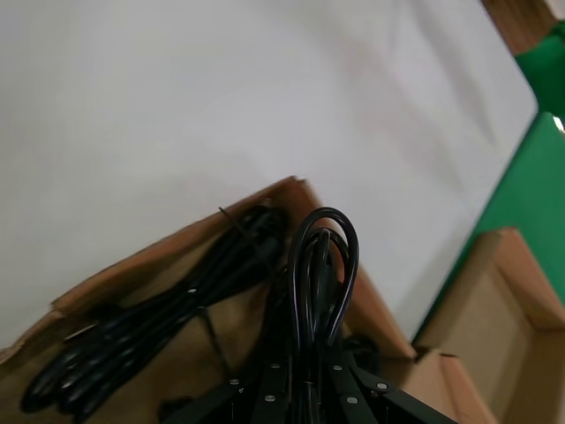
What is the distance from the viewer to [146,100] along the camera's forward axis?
27.4 centimetres

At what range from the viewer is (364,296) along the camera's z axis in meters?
0.286

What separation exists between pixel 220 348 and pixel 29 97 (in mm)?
217

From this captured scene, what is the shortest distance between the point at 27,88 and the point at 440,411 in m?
0.449

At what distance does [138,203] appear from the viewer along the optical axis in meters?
0.251

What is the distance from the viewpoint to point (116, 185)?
0.806ft

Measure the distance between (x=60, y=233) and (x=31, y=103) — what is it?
0.090 metres

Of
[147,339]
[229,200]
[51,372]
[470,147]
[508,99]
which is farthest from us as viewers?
[508,99]

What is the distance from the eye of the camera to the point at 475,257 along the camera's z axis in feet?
1.471

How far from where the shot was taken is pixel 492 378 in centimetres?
43.8

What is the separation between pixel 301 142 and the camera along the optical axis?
35.5 cm

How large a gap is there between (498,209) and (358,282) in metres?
0.399

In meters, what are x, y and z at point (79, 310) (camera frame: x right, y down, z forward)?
(-0.113, 0.053, 0.189)

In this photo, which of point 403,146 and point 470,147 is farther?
point 470,147

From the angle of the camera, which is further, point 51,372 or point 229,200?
point 229,200

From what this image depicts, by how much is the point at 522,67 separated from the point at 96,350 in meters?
1.399

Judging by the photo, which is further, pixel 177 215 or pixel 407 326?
pixel 407 326

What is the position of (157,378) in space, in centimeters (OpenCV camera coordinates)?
(-8.4, 10.9, 22.9)

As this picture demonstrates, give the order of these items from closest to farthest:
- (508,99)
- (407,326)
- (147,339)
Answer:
(147,339) < (407,326) < (508,99)

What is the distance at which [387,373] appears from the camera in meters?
0.293

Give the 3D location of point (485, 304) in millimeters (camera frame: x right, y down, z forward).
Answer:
(275, 123, 470)

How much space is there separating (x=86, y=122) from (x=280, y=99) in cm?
18.3

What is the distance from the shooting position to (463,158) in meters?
0.533
